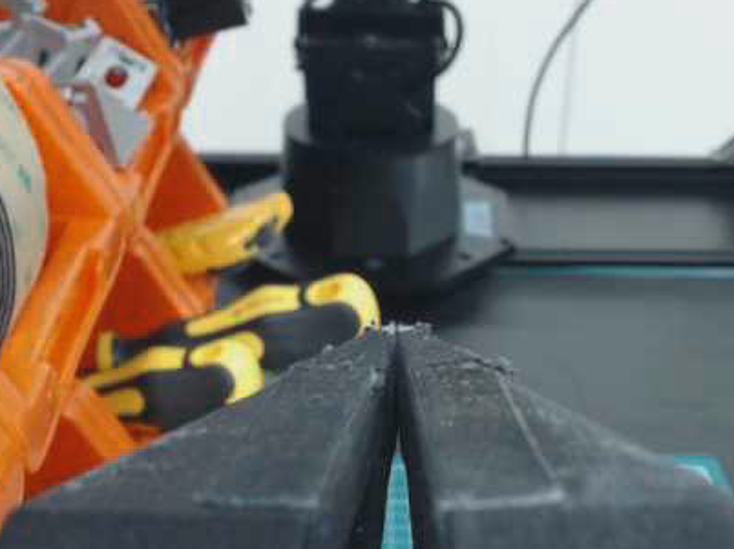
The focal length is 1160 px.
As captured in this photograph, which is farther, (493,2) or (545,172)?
(493,2)

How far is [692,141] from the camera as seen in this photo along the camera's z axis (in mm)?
2092

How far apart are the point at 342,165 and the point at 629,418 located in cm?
25.9

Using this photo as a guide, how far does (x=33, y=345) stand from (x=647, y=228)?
28.10 inches

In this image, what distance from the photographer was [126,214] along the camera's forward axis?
13.08 inches

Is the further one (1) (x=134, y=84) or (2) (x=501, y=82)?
(2) (x=501, y=82)

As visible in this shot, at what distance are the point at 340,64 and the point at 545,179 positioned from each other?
0.27 meters

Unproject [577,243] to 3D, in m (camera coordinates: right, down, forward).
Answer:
(0.161, -0.024, 0.881)

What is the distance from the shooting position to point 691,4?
1.97 m

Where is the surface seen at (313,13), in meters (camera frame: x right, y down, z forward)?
(-0.036, -0.175, 0.785)

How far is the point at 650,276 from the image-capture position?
32.60 inches

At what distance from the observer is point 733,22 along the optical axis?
78.36 inches

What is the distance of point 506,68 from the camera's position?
2009 mm

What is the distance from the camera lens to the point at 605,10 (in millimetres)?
1959

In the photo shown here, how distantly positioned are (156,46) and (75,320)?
5.98 inches

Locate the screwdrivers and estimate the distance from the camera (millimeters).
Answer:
(221, 351), 394 millimeters

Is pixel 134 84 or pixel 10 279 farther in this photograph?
pixel 134 84

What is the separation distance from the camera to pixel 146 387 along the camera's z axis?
390 millimetres
